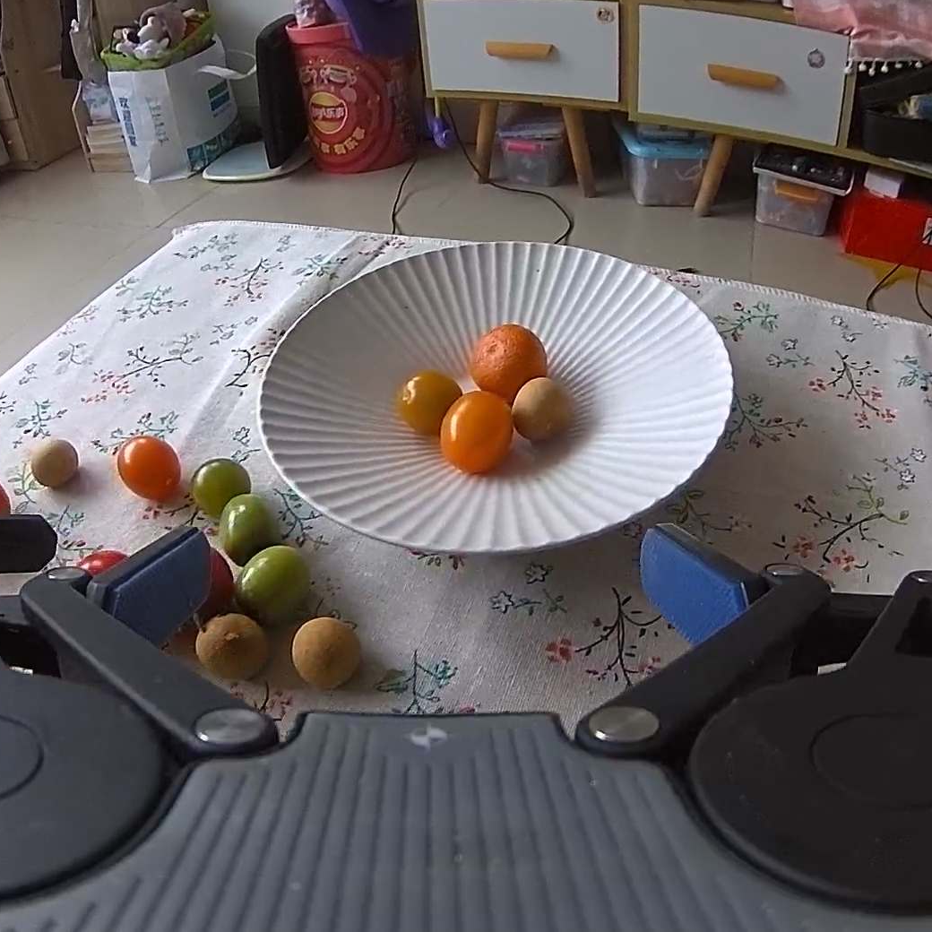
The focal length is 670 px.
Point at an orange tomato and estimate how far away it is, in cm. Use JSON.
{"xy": [478, 428], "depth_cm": 27.8}
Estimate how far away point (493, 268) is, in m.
0.37
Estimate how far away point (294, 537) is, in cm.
28.3
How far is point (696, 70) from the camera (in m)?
0.96
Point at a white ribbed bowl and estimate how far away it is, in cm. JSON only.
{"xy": [642, 363], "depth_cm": 30.5}
